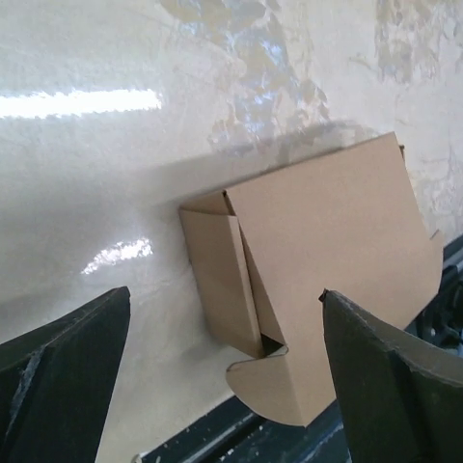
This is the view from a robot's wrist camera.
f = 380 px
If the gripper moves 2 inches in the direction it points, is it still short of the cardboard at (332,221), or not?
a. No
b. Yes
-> b. Yes
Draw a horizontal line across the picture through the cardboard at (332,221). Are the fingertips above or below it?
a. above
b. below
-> b. below
